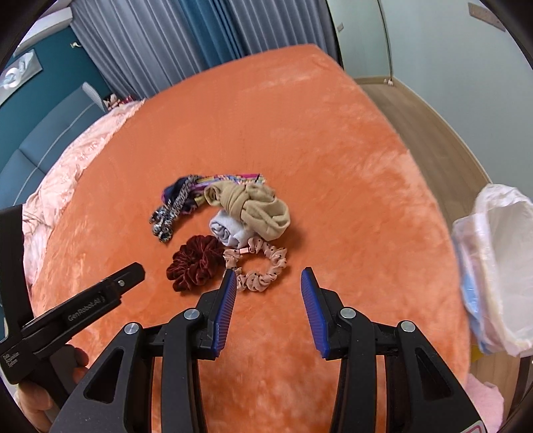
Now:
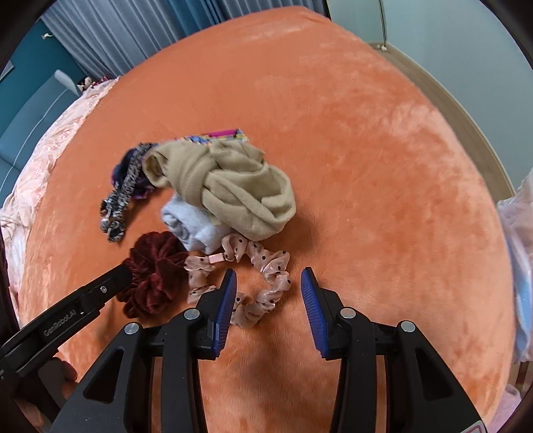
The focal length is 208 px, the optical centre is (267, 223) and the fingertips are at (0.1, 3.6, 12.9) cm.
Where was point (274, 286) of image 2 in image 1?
[277, 265]
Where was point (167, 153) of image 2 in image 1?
[221, 187]
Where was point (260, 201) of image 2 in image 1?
[271, 217]
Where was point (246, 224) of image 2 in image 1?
[264, 229]
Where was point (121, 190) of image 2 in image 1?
[173, 206]
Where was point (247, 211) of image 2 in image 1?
[264, 222]
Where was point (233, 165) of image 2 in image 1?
[258, 198]
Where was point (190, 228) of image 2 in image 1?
[230, 231]
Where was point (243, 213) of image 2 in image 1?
[263, 223]
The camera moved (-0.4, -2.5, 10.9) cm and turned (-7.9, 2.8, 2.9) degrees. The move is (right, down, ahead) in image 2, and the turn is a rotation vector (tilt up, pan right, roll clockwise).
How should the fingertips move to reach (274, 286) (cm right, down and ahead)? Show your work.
Match in image 1: (277, 265)
Lens distortion: small
Without the rotation = (277, 265) rotated by (7.9, -2.8, -2.9) degrees = (268, 235)
Disparity in y = 235 - 286 = -51 px
Pixels from centre = 235 - 223 = 12 px
Depth = (focal length * move down - pixels from centre * move ahead) / disparity = (208 * (-2.5) - 12 * 10.9) / (-51) = (-520 - 130.8) / (-51) = -650.8 / (-51) = 12.8 cm
Right of the camera = (x - centre x) * depth / focal length = (274 - 267) * 12.8 / 208 = 0.4 cm
Down from the camera = (y - centre y) * depth / focal length = (286 - 223) * 12.8 / 208 = 3.9 cm
Offset = (right, down, depth) - fingertips = (0.4, 3.9, 12.8) - (0.1, 3.6, 12.9) = (0.3, 0.3, -0.1) cm
Would the fingertips close on that exact spot? yes
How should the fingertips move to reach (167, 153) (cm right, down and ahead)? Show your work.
Match in image 1: (221, 187)
Lens distortion: too large to triangulate
Estimated depth: about 11.7 cm
Right of the camera: about -6.5 cm
Down from the camera: about -4.5 cm
Offset = (right, down, depth) - fingertips = (-6.5, -4.5, 11.7) - (0.1, 3.6, 12.9) = (-6.6, -8.1, -1.2) cm
Would the fingertips close on that exact spot? no
